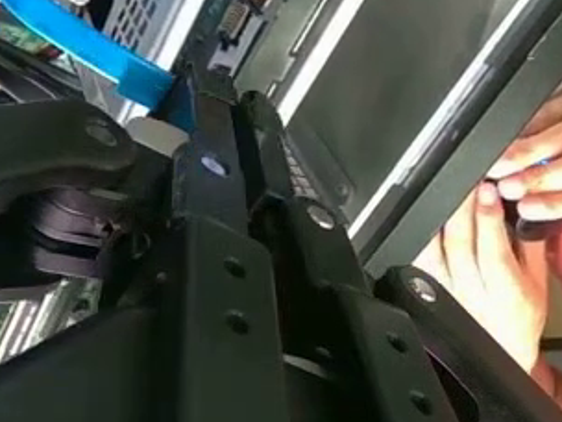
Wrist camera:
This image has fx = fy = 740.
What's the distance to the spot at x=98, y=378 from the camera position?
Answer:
7.7 cm.
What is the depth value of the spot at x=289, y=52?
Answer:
20.3 cm.
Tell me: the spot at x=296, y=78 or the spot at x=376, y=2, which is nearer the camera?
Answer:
The spot at x=296, y=78.
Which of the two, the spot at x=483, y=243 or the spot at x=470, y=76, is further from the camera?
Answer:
The spot at x=483, y=243.
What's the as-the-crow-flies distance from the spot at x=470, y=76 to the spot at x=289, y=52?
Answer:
5.2 cm.
